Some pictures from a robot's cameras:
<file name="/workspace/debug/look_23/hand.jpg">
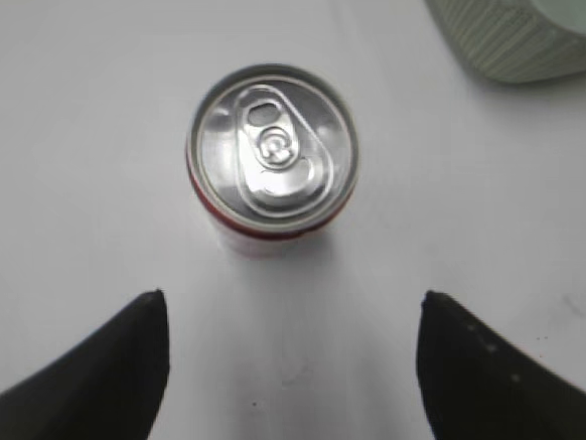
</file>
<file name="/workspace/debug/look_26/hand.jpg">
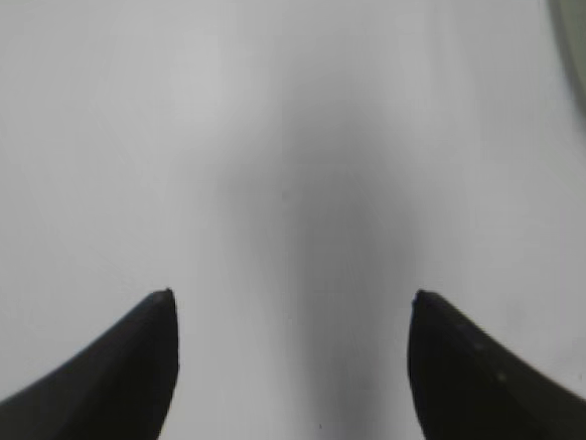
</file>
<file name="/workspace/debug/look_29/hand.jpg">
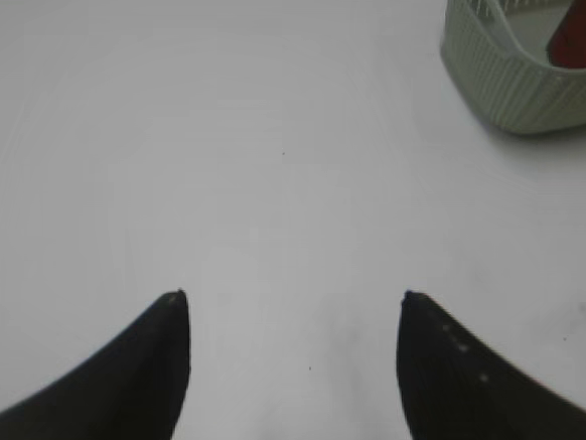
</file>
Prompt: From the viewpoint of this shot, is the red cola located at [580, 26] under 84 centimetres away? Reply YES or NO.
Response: YES

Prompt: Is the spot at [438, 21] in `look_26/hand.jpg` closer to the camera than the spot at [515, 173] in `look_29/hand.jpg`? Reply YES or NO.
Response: YES

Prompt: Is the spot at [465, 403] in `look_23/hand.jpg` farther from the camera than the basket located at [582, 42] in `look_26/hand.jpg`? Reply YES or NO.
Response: NO

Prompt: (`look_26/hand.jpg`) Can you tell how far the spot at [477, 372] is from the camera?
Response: 8.6 centimetres

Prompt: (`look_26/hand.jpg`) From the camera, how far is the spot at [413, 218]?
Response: 33.0 centimetres

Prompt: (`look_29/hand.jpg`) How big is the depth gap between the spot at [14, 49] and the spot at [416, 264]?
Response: 7.5 centimetres

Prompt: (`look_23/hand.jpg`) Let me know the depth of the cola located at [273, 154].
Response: 17.5 centimetres

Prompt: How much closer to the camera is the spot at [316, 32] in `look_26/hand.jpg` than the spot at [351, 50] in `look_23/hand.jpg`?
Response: 5.2 centimetres

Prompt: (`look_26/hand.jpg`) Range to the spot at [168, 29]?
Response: 28.6 centimetres

